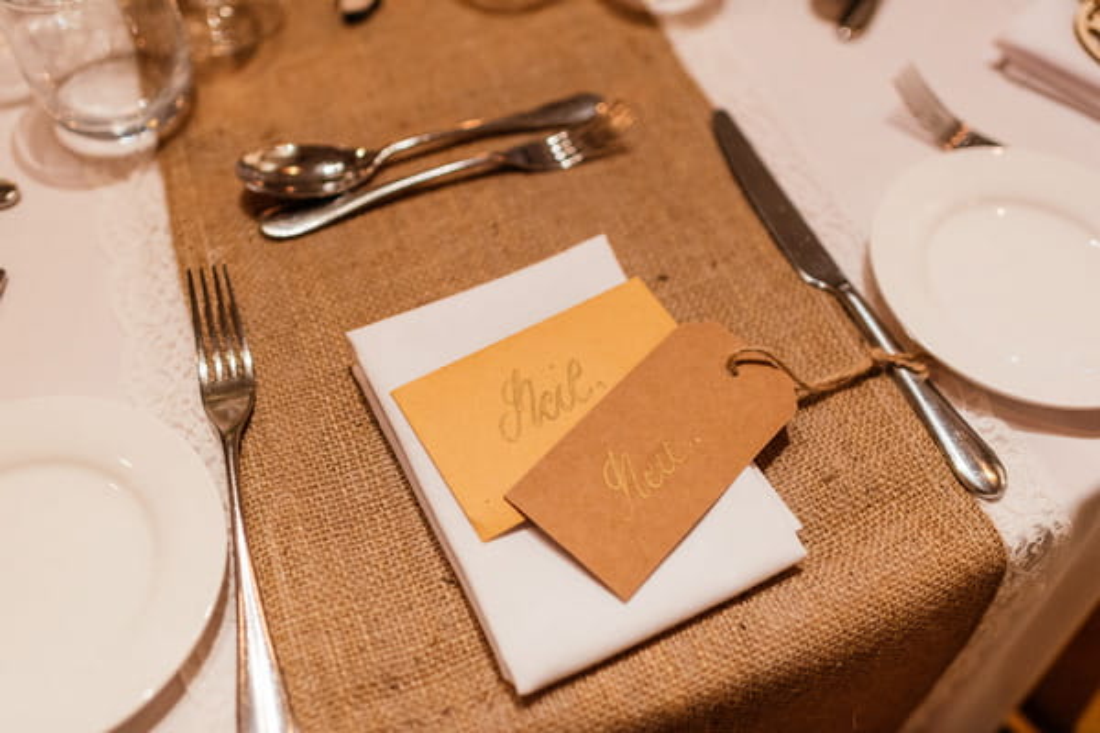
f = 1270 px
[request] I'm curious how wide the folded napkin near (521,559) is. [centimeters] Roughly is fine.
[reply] 16 centimeters
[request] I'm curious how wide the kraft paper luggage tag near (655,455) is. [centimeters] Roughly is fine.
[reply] 6 centimeters
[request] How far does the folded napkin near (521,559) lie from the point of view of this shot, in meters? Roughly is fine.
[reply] 0.49 meters
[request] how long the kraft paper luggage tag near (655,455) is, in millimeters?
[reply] 109 millimeters
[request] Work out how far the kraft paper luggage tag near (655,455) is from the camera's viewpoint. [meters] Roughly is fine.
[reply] 0.51 meters
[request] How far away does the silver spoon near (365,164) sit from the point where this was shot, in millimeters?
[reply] 620 millimeters
